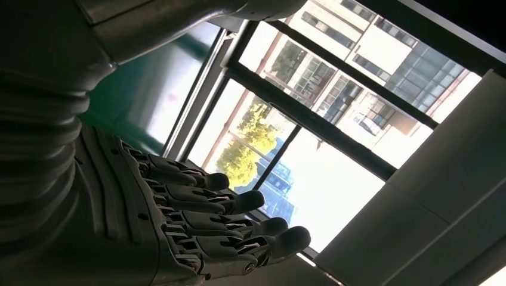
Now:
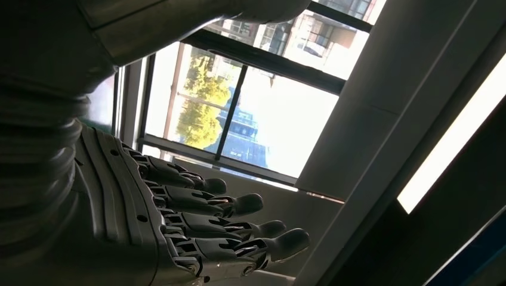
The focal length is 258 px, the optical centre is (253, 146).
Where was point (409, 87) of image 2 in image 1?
[467, 196]
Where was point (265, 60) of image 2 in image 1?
[317, 124]
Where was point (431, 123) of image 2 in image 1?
[488, 243]
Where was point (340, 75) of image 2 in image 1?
[390, 162]
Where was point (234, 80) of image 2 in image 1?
[283, 133]
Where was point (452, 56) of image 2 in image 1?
out of view
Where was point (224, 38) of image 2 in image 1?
[285, 95]
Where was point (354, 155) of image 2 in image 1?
[387, 248]
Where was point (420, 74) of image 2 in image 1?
[482, 185]
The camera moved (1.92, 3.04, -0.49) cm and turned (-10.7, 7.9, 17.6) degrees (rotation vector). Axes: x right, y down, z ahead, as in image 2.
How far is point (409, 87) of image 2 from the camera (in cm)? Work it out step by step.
In image 1: (467, 196)
Lens distortion: small
With the camera's turn undone = (467, 196) rotated by (10.7, -7.9, -17.6) degrees = (411, 90)
Parallax in y = 90 - 87 = 3 px, too small to triangulate
Depth by eye ≈ 239.1 cm
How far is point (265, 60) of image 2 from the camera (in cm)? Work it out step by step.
In image 1: (317, 124)
Lens distortion: small
With the camera's turn undone = (317, 124) rotated by (10.7, -7.9, -17.6) degrees = (265, 62)
Parallax in y = 62 - 60 = 2 px, too small to triangulate
Depth by eye ≈ 267.9 cm
